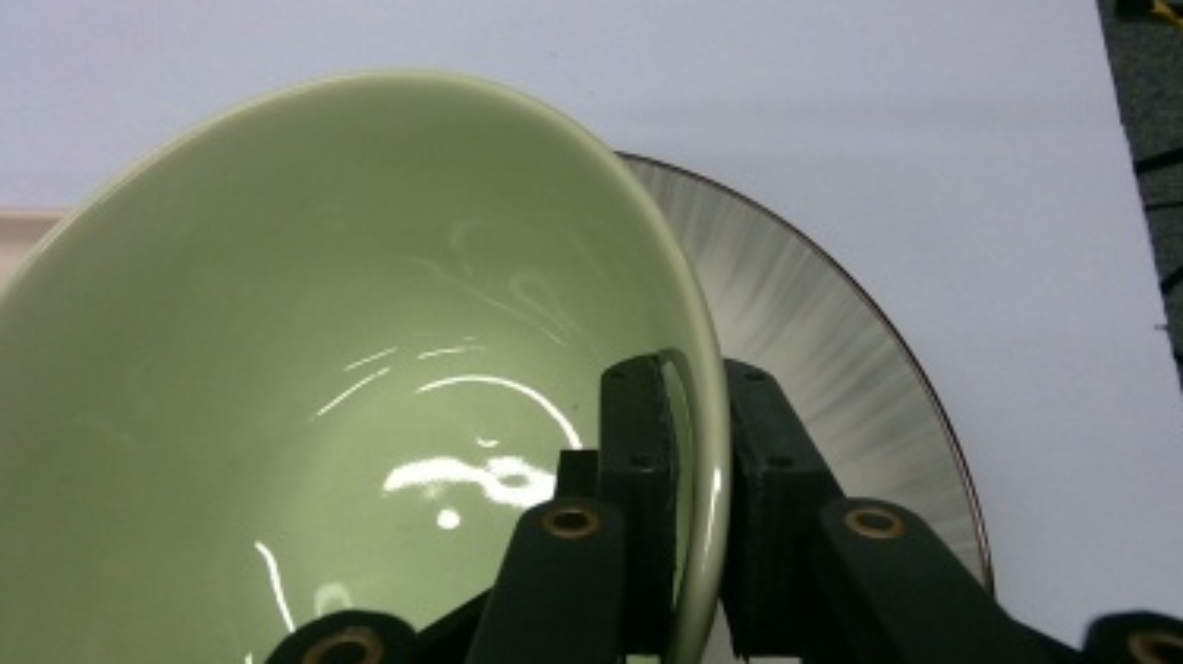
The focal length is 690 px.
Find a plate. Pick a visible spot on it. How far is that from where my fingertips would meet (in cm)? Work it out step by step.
Where the fingertips would meet: pixel (679, 410), depth ≈ 11.2 cm
Plate: pixel (838, 338), depth ≈ 12.9 cm
Forward = object depth - fingertip depth = 12.9 - 11.2 = 1.7 cm
Right of the fingertips ≈ 3.1 cm
Down from the fingertips ≈ -1.3 cm
Total distance = √(forward² + right² + down²) = √(1.7² + 3.1² + (-1.3)²) = 3.8 cm
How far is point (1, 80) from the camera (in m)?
0.230
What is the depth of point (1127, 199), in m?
0.161
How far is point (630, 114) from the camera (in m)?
0.188
